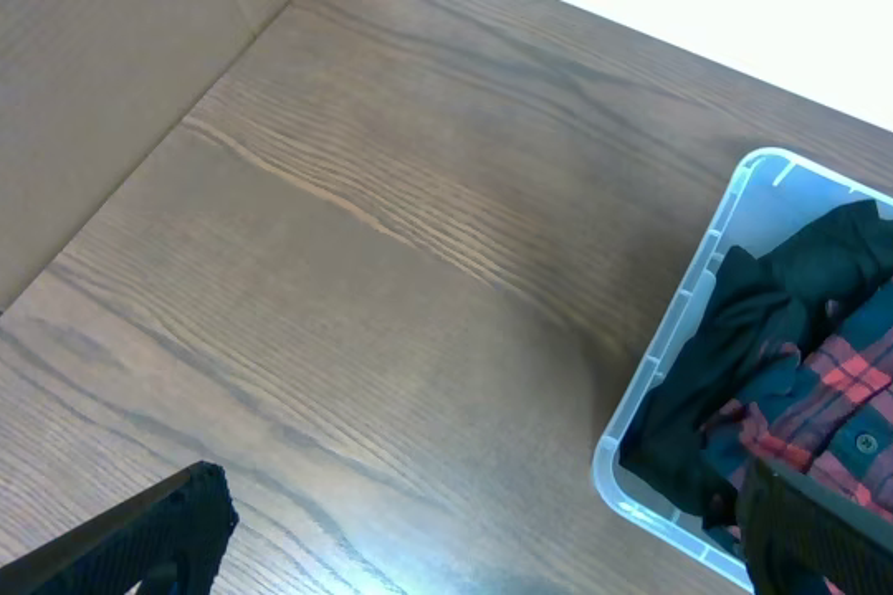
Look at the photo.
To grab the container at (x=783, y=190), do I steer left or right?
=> Should be right.
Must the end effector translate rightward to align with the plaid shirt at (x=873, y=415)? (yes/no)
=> yes
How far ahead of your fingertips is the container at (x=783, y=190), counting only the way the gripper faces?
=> 0.32 meters ahead.
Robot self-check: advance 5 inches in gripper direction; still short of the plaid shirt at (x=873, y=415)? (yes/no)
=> yes
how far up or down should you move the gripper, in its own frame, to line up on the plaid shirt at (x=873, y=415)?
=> Shift 0.13 meters down.
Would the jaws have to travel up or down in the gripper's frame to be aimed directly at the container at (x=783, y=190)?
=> The gripper should go down.
